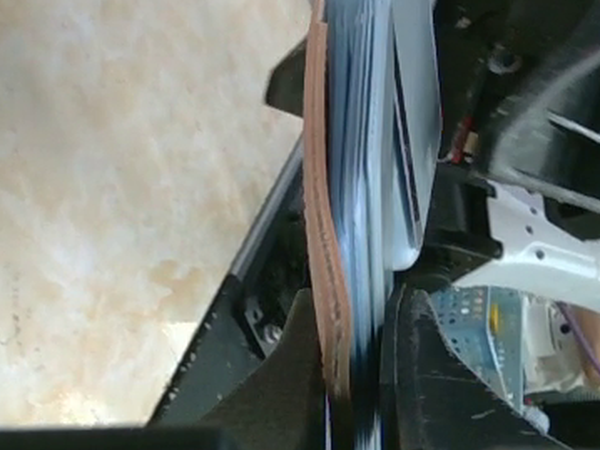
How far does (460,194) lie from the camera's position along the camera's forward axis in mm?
484

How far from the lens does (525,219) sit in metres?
0.498

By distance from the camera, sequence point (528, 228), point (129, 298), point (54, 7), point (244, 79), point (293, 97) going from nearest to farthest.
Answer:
point (293, 97)
point (54, 7)
point (129, 298)
point (528, 228)
point (244, 79)

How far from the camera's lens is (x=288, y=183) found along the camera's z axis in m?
0.575

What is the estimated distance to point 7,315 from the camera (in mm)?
303

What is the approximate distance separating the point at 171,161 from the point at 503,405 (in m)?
0.361

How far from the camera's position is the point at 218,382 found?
1.443ft

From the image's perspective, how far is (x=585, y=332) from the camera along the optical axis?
1.388 m

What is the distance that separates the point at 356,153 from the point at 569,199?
6.06 inches

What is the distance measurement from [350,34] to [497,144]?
0.320 ft

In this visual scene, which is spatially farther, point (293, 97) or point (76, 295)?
point (76, 295)

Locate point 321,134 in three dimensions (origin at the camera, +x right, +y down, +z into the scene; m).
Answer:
(0.004, -0.015, 0.118)

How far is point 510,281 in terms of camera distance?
0.512 meters

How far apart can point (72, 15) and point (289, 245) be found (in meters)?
0.229

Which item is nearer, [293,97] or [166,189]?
[293,97]

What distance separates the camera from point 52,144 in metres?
0.341

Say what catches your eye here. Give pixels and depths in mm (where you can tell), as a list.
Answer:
- holder [328, 194]: 118 mm
- grey card [410, 79]

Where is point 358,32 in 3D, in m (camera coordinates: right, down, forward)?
(0.010, -0.032, 0.118)
